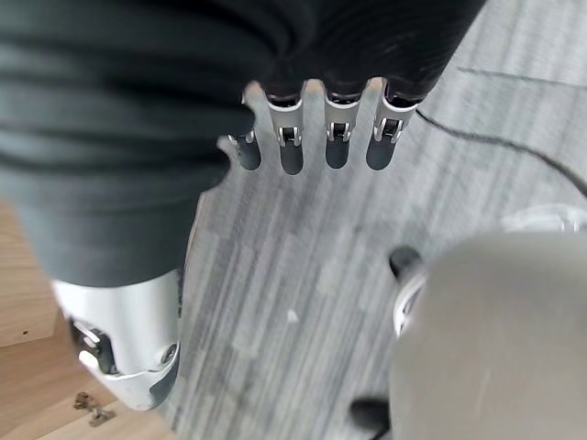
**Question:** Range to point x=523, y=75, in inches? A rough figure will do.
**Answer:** Around 21 inches.

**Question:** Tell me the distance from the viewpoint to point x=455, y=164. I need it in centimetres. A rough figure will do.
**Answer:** The camera is 56 centimetres from point x=455, y=164.

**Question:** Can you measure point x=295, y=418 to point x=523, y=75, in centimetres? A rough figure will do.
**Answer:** About 82 centimetres, straight-line.

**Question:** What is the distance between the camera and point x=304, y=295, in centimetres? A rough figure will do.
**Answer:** I'd say 65 centimetres.

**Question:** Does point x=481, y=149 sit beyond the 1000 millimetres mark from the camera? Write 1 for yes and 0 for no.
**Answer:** 0

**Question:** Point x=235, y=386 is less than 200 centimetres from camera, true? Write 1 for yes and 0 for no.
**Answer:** 1

